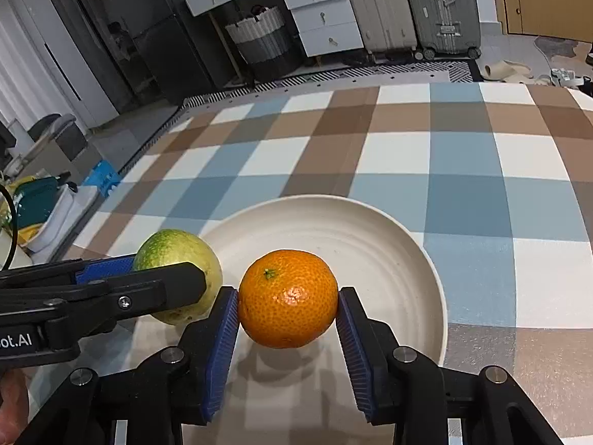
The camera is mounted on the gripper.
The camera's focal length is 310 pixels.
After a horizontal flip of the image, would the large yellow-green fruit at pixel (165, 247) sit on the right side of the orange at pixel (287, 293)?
yes
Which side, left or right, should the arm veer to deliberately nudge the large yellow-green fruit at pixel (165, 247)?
left
